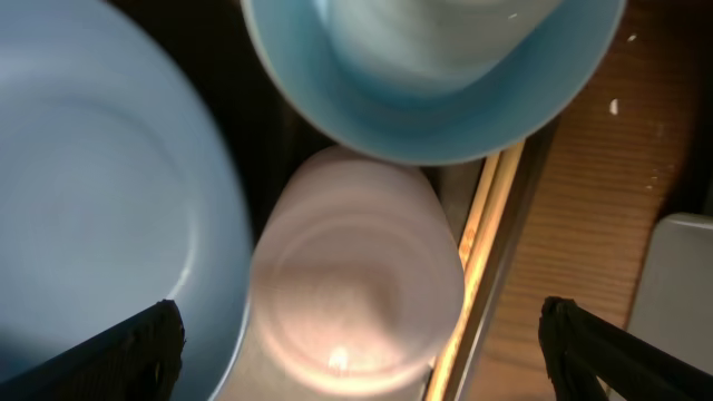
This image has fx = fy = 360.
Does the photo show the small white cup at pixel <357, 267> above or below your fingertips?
above

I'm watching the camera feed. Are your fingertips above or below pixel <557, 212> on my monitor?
below

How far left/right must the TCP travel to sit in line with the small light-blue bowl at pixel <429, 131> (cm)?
3.0 right

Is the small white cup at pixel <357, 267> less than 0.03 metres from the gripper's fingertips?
yes

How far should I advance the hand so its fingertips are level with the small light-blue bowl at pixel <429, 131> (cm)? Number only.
7.0

